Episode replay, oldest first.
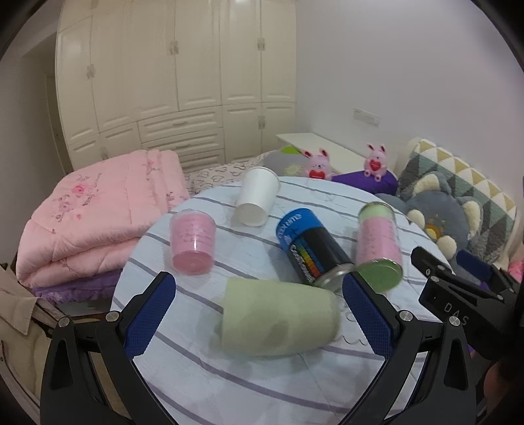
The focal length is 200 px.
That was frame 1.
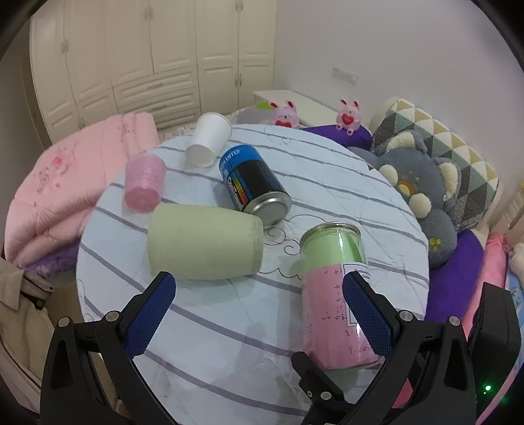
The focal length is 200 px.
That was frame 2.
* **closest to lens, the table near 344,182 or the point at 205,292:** point at 205,292
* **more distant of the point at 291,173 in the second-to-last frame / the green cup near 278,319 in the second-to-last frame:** point at 291,173 in the second-to-last frame
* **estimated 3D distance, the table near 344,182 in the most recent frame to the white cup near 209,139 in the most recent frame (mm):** 237
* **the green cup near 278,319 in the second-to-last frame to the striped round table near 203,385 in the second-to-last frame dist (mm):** 108
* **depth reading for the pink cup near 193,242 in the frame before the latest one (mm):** 236
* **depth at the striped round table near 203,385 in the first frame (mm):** 139
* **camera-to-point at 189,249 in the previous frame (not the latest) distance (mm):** 227
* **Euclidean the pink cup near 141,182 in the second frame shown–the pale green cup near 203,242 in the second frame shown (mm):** 144
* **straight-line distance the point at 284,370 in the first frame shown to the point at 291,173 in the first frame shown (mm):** 1070
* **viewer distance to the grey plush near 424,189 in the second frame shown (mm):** 549
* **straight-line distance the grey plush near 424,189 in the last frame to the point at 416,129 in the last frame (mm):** 315
